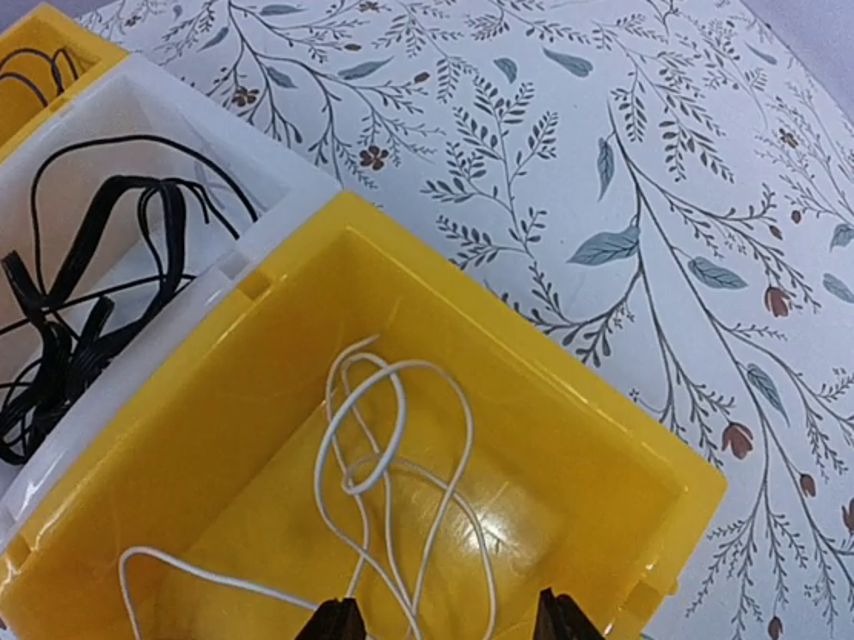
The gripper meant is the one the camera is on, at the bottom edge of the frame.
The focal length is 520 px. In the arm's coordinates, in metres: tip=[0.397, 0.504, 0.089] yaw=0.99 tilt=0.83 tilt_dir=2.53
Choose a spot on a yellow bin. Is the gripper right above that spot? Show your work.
Yellow bin: at (182, 475)
Going straight down, the gripper lands at: (437, 593)
Error right in the image ≈ -0.072 m
Error up in the image ≈ 0.033 m
Image right, in the arm's axes = (cos(yaw), sin(yaw)) = (cos(0.99), sin(0.99)) = (0.549, 0.836)
Image up, in the arm's axes = (-sin(yaw), cos(yaw)) = (-0.836, 0.549)
Move = error right × image right + error up × image up = -0.072 × (0.549, 0.836) + 0.033 × (-0.836, 0.549) = (-0.067, -0.042) m
Goal = tip + move = (0.397, 0.504) + (-0.067, -0.042) = (0.330, 0.462) m
Length of the move = √((-0.067)² + (-0.042)²) = 0.079 m
Lined up (within 0.02 m)? 0.079 ≥ 0.02, so no
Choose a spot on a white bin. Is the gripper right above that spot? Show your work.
White bin: at (137, 98)
Going straight down, the gripper lands at: (437, 593)
Error right in the image ≈ -0.107 m
Error up in the image ≈ 0.158 m
Image right, in the arm's axes = (cos(yaw), sin(yaw)) = (cos(0.99), sin(0.99)) = (0.549, 0.836)
Image up, in the arm's axes = (-sin(yaw), cos(yaw)) = (-0.836, 0.549)
Move = error right × image right + error up × image up = -0.107 × (0.549, 0.836) + 0.158 × (-0.836, 0.549) = (-0.191, -0.003) m
Goal = tip + move = (0.397, 0.504) + (-0.191, -0.003) = (0.206, 0.501) m
Length of the move = √((-0.191)² + (-0.003)²) = 0.191 m
Lined up (within 0.02 m)? 0.191 ≥ 0.02, so no
